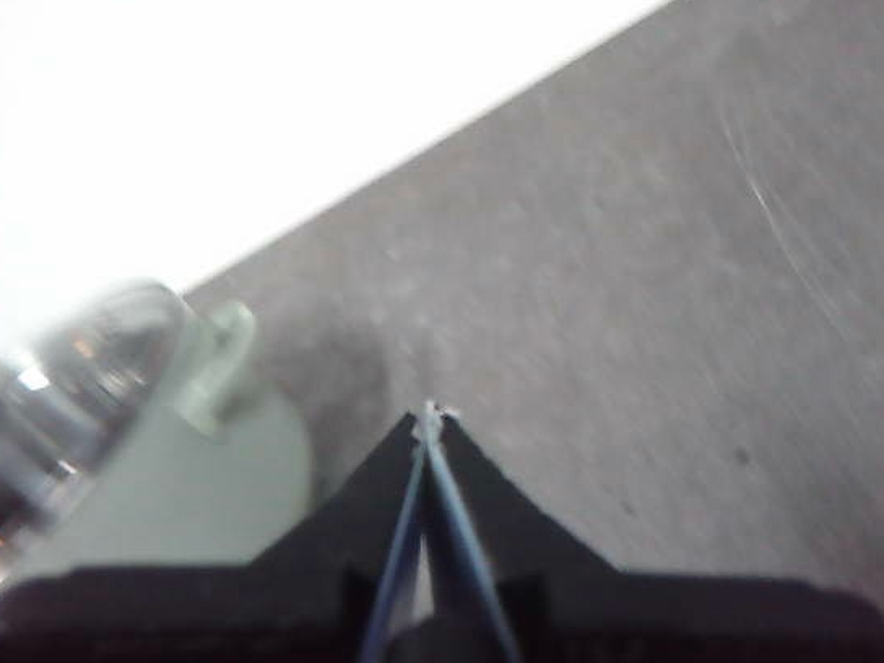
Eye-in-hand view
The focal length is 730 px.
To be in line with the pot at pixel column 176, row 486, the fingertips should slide 117 mm to the left.
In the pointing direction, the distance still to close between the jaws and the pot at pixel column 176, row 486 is 165 mm.
